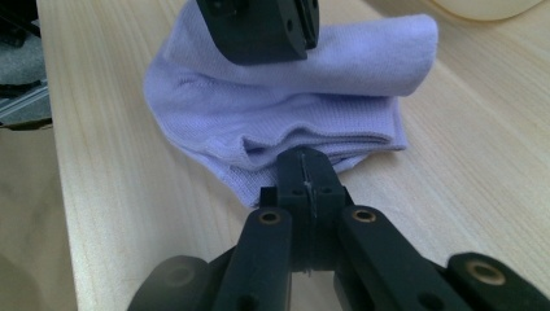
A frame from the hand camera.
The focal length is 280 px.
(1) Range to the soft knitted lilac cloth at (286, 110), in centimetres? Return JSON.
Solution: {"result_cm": 9.5}
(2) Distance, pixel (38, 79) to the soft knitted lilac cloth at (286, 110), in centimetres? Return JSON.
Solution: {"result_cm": 172.7}
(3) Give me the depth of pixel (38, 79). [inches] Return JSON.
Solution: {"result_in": 52.9}
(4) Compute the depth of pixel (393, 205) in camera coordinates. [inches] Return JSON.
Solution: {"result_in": 4.2}
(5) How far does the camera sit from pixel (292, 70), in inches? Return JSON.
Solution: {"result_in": 3.5}
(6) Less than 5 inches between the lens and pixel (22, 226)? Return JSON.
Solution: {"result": false}
